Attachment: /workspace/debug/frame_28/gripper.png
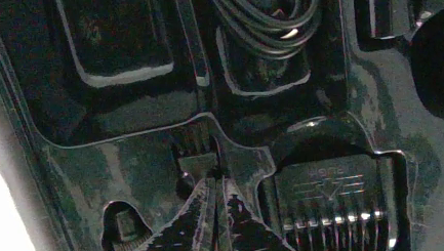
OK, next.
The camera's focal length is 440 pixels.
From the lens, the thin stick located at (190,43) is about 148 mm away.
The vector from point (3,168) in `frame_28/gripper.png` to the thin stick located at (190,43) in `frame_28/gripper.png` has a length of 72 mm.
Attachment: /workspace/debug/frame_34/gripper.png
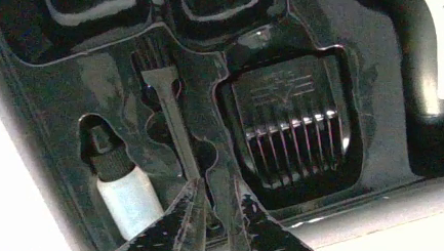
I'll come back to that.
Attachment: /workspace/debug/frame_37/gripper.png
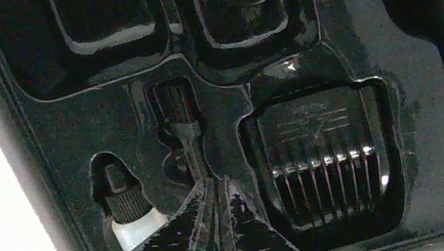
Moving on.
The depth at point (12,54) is 144 mm.
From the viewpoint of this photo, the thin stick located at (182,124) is 151 mm away.
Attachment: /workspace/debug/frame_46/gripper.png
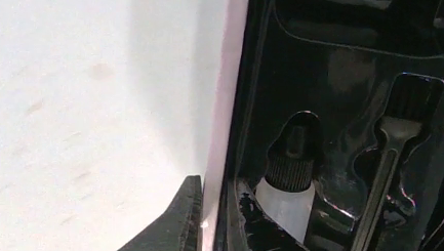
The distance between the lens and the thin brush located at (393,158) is 136 mm.
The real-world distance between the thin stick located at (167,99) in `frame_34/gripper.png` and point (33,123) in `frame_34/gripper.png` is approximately 51 mm.
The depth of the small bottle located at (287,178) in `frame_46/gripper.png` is 141 mm.
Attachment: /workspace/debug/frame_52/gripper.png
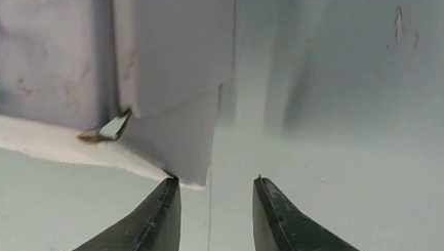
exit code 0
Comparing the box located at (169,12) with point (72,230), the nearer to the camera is the box located at (169,12).
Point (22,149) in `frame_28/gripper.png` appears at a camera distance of 138 mm.
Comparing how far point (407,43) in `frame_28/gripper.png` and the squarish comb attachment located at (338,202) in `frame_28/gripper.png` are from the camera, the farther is the squarish comb attachment located at (338,202) in `frame_28/gripper.png`.
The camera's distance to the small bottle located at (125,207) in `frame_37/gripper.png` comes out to 161 mm.
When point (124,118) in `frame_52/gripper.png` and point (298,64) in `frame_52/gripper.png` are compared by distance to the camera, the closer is point (124,118) in `frame_52/gripper.png`.
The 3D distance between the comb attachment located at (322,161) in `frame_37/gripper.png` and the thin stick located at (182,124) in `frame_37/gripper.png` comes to 54 mm.
